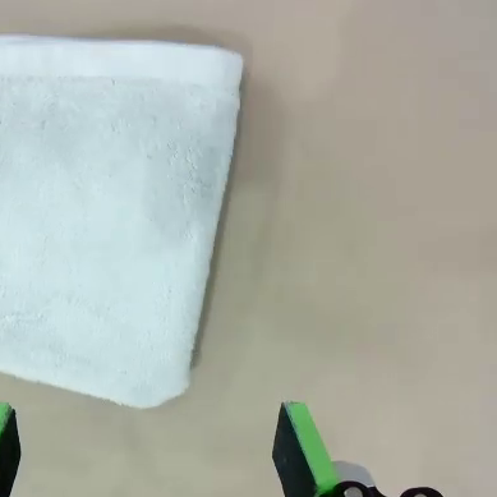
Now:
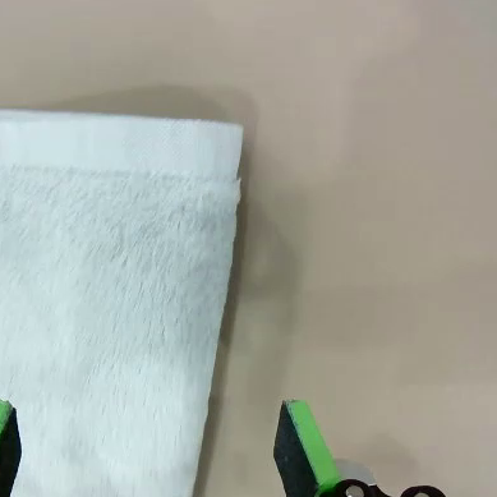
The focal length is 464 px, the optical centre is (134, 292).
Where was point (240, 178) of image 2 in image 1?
[240, 92]
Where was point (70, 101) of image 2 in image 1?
[108, 30]
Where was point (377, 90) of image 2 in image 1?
[336, 35]
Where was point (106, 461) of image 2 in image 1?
[124, 318]
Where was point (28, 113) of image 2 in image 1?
[72, 37]
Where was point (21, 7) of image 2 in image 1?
out of view
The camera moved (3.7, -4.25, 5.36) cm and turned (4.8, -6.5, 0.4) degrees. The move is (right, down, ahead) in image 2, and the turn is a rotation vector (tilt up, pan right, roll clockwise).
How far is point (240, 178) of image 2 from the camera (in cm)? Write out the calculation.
Match in image 1: (240, 92)
Lens distortion: too large to triangulate
Depth: about 16.3 cm
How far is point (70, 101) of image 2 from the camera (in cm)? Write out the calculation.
Match in image 1: (108, 30)
Lens distortion: too large to triangulate
Depth: about 17.9 cm
